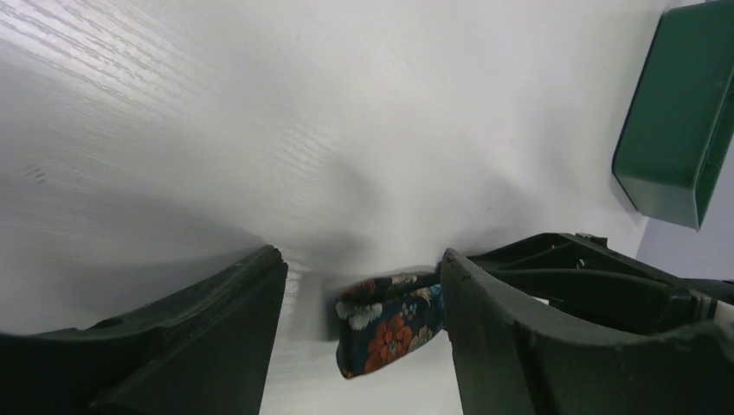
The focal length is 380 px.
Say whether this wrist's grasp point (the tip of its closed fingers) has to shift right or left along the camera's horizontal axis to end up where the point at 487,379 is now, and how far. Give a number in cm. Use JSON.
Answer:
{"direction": "right", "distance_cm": 3.1}

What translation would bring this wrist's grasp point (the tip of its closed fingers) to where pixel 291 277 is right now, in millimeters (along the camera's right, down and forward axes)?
(-30, 12, 11)

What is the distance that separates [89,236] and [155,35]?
0.06 meters

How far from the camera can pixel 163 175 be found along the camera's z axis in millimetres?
116

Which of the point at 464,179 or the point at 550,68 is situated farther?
the point at 550,68

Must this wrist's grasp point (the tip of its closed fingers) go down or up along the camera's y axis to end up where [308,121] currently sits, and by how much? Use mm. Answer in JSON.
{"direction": "up", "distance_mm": 52}

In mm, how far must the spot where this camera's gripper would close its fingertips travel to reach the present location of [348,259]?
34

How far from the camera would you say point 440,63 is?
0.19m

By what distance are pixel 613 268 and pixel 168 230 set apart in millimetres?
209

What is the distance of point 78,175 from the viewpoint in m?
0.10

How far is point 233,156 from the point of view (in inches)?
5.12

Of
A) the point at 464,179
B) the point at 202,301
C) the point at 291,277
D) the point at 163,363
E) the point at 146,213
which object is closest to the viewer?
the point at 163,363

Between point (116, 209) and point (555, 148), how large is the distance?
1.073 feet

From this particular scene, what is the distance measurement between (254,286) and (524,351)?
0.08m

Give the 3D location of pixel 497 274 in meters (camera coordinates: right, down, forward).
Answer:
(0.073, 0.036, 0.218)

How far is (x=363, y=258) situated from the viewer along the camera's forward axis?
189mm

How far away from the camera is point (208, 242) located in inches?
5.16

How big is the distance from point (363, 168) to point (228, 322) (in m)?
0.10

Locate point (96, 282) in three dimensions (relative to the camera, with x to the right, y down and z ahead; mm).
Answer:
(-82, 21, 110)

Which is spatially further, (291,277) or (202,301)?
(291,277)

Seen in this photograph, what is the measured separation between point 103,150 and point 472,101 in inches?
7.32

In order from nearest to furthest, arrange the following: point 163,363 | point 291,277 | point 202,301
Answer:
point 163,363, point 202,301, point 291,277

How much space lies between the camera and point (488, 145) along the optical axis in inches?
9.74

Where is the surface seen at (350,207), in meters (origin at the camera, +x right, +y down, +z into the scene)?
(-0.010, -0.002, 0.175)

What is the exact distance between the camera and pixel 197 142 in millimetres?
121

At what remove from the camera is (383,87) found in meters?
0.17

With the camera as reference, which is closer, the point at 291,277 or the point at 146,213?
the point at 146,213
